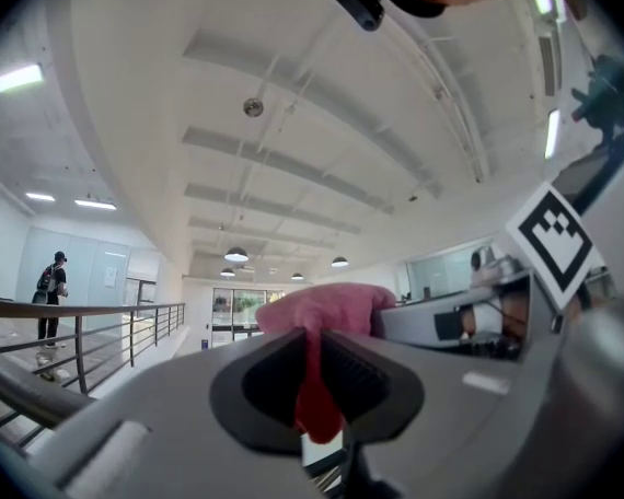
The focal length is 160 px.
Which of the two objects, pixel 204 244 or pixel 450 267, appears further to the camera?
pixel 204 244

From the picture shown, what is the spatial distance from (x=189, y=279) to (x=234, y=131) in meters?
5.816

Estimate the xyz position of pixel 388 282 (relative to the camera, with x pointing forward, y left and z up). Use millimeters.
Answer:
(5378, -2612, -1150)

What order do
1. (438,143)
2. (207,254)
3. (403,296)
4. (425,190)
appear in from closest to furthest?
(438,143) → (425,190) → (403,296) → (207,254)

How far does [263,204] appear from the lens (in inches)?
161.86

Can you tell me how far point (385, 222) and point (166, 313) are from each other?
689.2 cm

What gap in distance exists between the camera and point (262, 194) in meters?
3.787

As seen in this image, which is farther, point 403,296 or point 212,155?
point 403,296

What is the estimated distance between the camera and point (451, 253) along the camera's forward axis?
4505 mm

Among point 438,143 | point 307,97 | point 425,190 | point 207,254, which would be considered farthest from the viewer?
point 207,254

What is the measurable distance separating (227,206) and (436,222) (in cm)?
564.9

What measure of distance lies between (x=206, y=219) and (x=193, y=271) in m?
2.908

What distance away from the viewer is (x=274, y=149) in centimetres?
265.2

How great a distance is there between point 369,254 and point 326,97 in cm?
477.6

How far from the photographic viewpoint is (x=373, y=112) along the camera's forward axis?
2.010 m

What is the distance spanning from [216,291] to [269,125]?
6399 mm

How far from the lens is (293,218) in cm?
454.0

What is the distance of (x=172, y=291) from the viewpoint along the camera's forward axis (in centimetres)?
413.8

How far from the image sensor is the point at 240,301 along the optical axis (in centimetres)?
660.9

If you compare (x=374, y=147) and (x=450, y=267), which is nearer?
(x=374, y=147)

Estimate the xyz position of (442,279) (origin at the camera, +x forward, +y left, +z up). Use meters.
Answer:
(4.612, -4.280, -0.997)

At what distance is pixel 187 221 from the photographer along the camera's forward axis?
13.403 ft

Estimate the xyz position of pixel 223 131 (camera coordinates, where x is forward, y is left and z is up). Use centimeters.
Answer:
(214.4, 141.4, 190.0)
